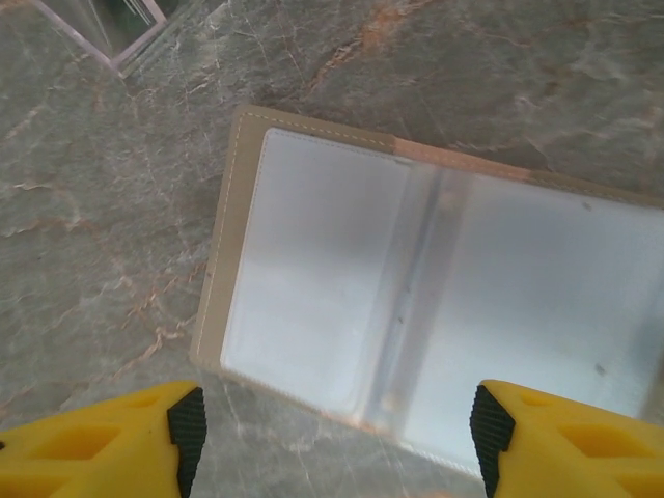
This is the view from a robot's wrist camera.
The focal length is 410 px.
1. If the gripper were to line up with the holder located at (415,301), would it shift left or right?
right
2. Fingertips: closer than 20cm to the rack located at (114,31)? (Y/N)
Y
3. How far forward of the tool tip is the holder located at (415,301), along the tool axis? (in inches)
1.6in
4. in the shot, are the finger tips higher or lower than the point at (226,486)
higher
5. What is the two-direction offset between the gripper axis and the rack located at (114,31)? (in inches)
left 3.4in and up 3.1in
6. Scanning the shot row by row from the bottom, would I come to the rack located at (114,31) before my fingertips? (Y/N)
N
